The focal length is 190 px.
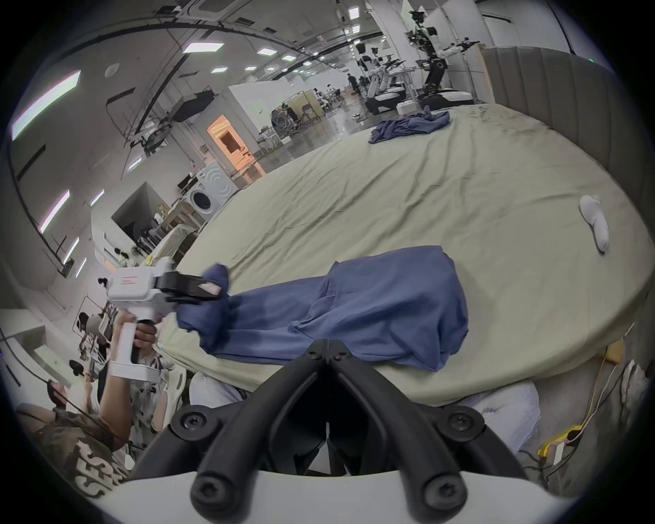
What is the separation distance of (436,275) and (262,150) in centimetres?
742.4

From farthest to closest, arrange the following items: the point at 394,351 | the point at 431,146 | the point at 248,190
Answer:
the point at 248,190 → the point at 431,146 → the point at 394,351

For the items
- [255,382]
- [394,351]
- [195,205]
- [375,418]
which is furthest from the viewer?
[195,205]

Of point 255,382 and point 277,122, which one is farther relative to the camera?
point 277,122

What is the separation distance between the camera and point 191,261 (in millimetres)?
832

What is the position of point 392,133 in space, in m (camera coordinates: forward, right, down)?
(0.636, 0.258, -0.516)

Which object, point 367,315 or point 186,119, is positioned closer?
point 367,315

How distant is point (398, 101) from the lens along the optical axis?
2.70m

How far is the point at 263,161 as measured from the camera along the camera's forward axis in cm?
504.3

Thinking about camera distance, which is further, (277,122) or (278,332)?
(277,122)

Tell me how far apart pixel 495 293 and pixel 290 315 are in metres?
0.30

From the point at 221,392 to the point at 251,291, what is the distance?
0.27m

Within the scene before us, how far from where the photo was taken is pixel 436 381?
0.16m

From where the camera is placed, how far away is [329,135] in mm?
3452

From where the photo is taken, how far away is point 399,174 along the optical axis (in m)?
0.45

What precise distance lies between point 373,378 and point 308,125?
7483 millimetres

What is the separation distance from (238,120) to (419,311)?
796.2cm

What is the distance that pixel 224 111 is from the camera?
494.2 cm

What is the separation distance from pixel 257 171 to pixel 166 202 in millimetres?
3909

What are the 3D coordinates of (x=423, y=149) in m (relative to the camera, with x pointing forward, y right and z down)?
(0.480, 0.292, -0.342)

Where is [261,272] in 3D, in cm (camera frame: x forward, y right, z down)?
(44.3, -15.5, 2.4)

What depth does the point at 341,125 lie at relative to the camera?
3643 millimetres

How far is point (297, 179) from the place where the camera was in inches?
30.42
